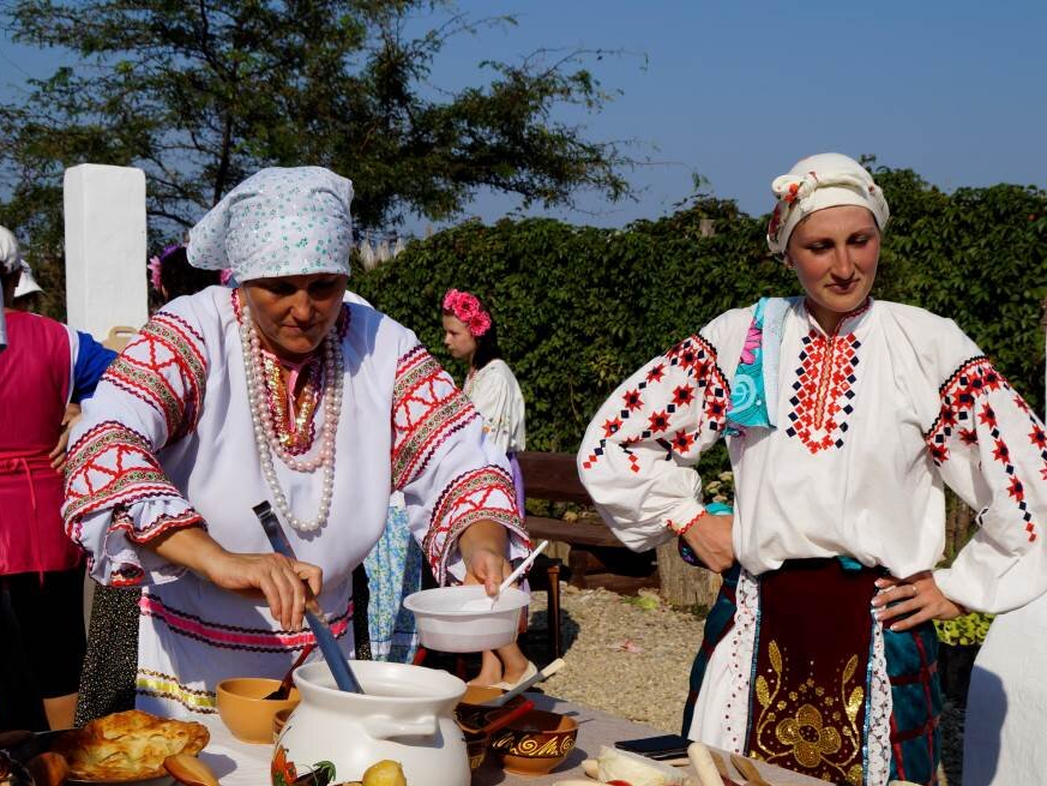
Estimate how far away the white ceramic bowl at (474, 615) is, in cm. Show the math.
Edge pixels: (404, 604), (529, 604)
Physical span ≈ 19.0 cm
Span in the image = 529 - 404 = 125 px
Focal length ≈ 1350 px
Distance = focal length · physical span / span in the image = 1350 · 19.0 / 125 = 205.2 cm
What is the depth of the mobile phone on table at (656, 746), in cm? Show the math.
Edge pixels: (614, 747), (691, 742)
Physical span ≈ 12.8 cm
Span in the image = √((691 - 614)² + (747 - 742)²) = 77 px
Distance = focal length · physical span / span in the image = 1350 · 12.8 / 77 = 224.4 cm
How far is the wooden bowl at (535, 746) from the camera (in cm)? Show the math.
Edge pixels: (493, 742), (575, 742)
Physical span ≈ 13.0 cm
Span in the image = 575 - 493 = 82 px
Distance = focal length · physical span / span in the image = 1350 · 13.0 / 82 = 214.0 cm
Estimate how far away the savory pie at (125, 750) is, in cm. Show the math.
Edge pixels: (59, 752), (210, 738)
Physical span ≈ 22.2 cm
Span in the image = √((210 - 59)² + (752 - 738)²) = 152 px
Distance = focal length · physical span / span in the image = 1350 · 22.2 / 152 = 197.2 cm
